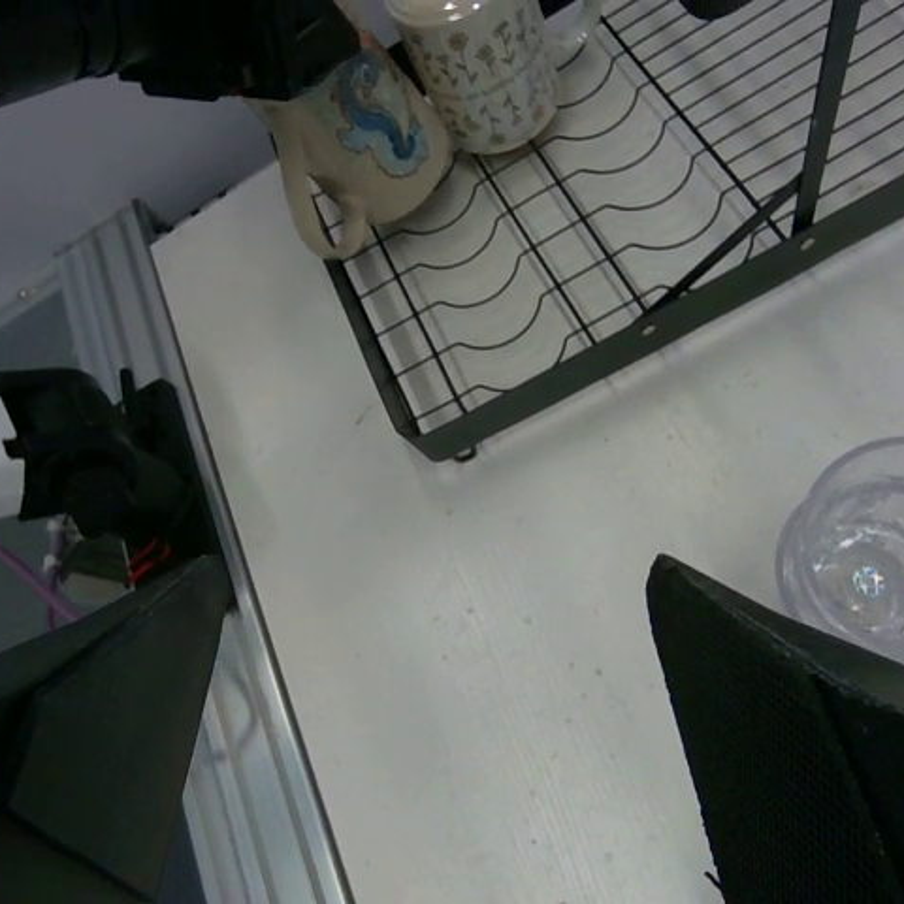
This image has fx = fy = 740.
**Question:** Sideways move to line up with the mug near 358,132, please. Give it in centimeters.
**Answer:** Looks like 4.7 centimeters to the left.

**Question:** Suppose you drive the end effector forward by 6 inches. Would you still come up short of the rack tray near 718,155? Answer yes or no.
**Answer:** Yes

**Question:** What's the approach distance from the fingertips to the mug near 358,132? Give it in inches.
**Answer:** Around 13.8 inches forward.

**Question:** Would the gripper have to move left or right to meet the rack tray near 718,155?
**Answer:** Right, no doubt.

